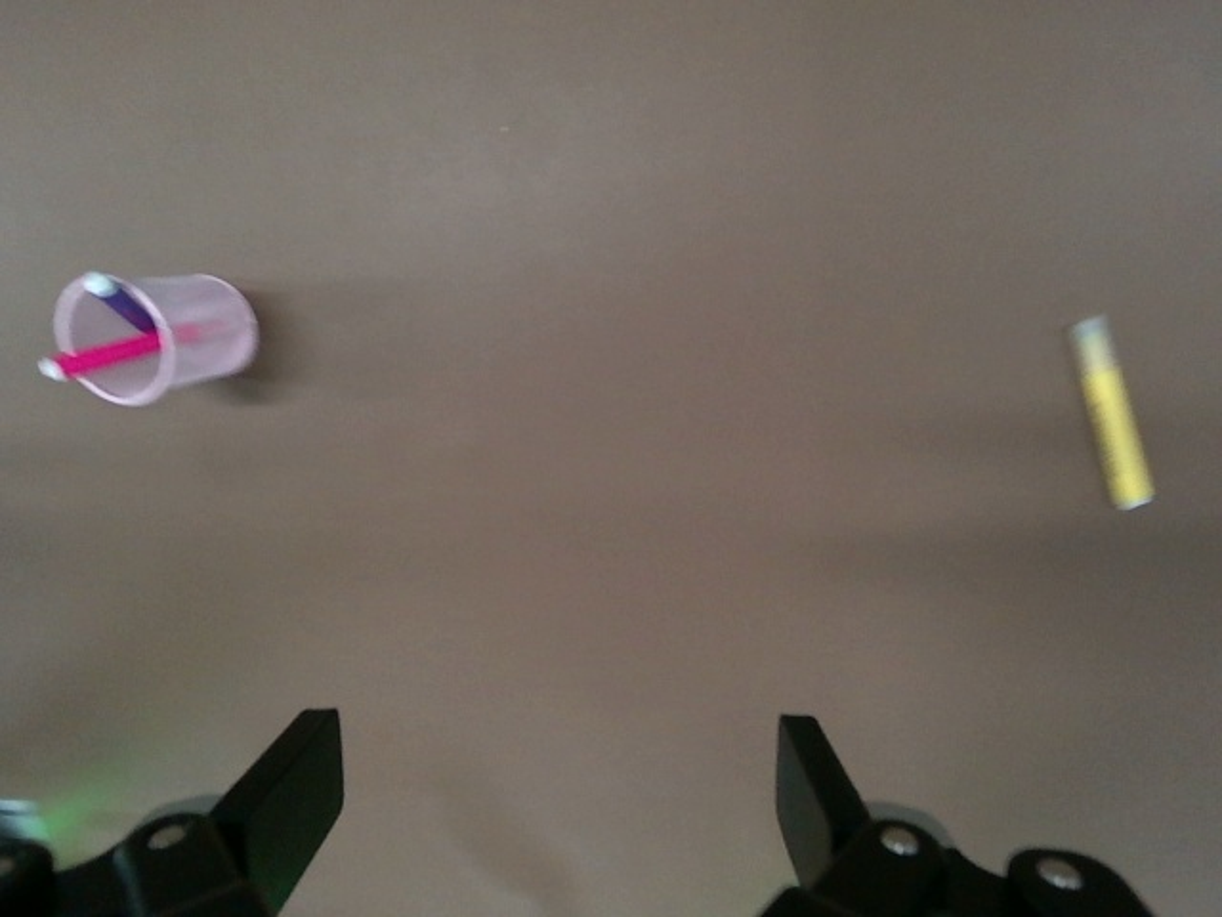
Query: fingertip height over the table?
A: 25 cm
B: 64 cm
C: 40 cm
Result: C
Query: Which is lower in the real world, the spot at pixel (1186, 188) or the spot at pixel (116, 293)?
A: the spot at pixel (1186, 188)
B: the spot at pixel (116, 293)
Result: A
